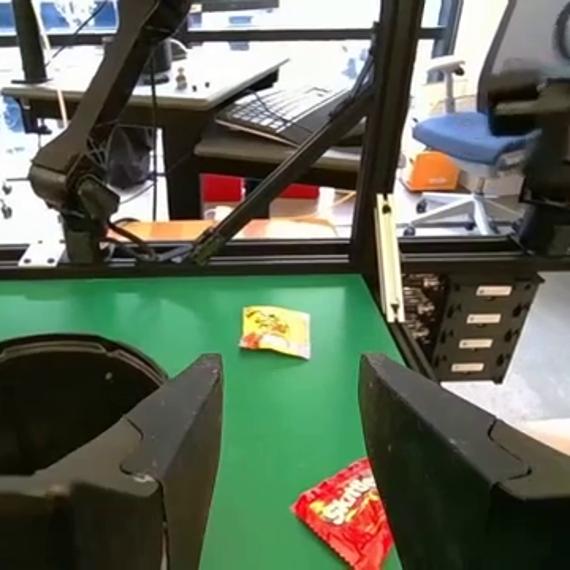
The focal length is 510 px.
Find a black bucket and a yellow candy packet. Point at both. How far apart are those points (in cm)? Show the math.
Black bucket: at (19, 401), depth ≈ 34.0 cm
Yellow candy packet: at (276, 326), depth ≈ 54.8 cm
Difference across the image ≈ 19.4 cm
Depth difference = 54.8 − 34.0 = 20.8 cm
Total distance = √(difference across the image² + depth difference²) = √(19.4² + 20.8²) = 28.4 cm
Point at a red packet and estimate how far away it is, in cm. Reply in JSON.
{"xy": [339, 509], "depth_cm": 36.1}
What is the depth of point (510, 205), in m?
2.551
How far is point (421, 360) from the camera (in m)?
0.514
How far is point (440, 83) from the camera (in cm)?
267.1
